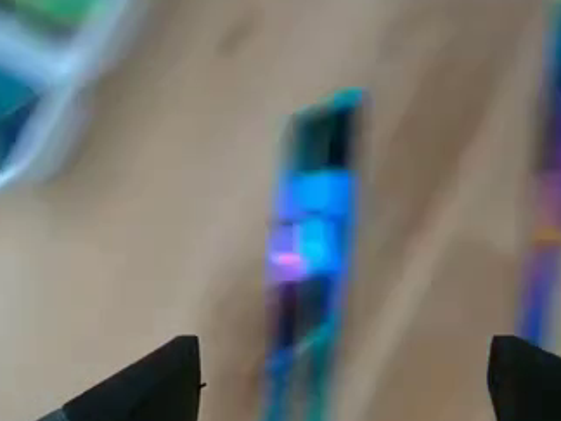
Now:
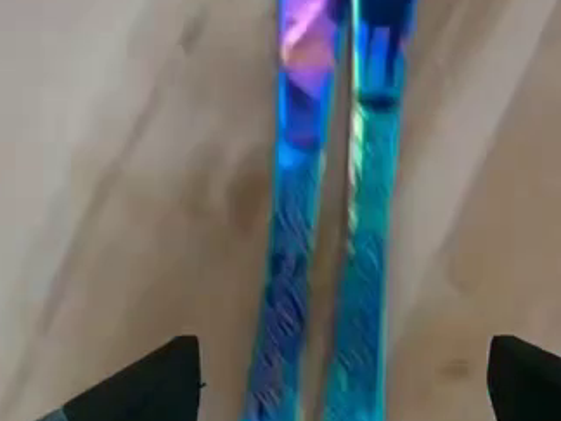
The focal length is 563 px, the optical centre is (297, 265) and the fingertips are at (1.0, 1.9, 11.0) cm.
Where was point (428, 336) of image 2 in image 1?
out of view
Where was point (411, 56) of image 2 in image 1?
[342, 305]
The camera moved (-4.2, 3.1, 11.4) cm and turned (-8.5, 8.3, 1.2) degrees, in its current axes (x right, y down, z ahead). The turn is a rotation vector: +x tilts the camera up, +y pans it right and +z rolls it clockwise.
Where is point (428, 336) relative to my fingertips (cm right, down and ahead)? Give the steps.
Same point in image 1: out of view, so can't triangulate
Depth by eye ~ 14.0 cm
Right of the camera = (x - centre x) * depth / focal length = (428 - 297) * 14.0 / 563 = 3.3 cm
Down from the camera = (y - centre y) * depth / focal length = (336 - 265) * 14.0 / 563 = 1.8 cm
From the fingertips = (right, down, depth) - fingertips = (3.3, 1.8, 14.0) - (1.0, 1.9, 11.0) = (2.3, -0.1, 3.0) cm
Between the fingers? no
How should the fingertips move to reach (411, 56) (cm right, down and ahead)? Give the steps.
Same point in image 1: (342, 305)
Lens distortion: small
With the camera's turn undone = (342, 305) rotated by (8.5, -8.3, -1.2) degrees = (260, 221)
Shift in y = 221 - 56 = 165 px
Pixels from centre = 221 - 265 = -44 px
Depth = (focal length * move down - pixels from centre * move ahead) / shift = (563 * 3.1 - (-44) * 11.4) / 165 = (1745.3 - (-501.6)) / 165 = 2246.9 / 165 = 13.6 cm
Right of the camera = (x - centre x) * depth / focal length = (411 - 297) * 13.6 / 563 = 2.8 cm
Down from the camera = (y - centre y) * depth / focal length = (56 - 265) * 13.6 / 563 = -5.0 cm
From the fingertips = (right, down, depth) - fingertips = (2.8, -5.0, 13.6) - (1.0, 1.9, 11.0) = (1.8, -6.9, 2.6) cm
Between the fingers? no
